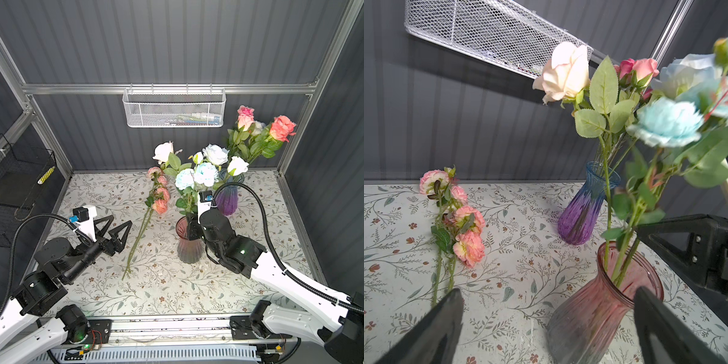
Prompt: Horizontal and vertical move so the jaws point at the pink vase at (590, 314)?
Options: left: 6.5 centimetres, then down: 20.9 centimetres | right: 6.5 centimetres, then up: 20.9 centimetres | left: 6.5 centimetres, then up: 20.9 centimetres | right: 6.5 centimetres, then down: 20.9 centimetres
Response: right: 6.5 centimetres, then down: 20.9 centimetres

Prompt: What is the remaining forward travel for the fingers to reach the pink vase at (590, 314)?
Options: 12.4 centimetres | 20.1 centimetres | 7.7 centimetres
Response: 12.4 centimetres

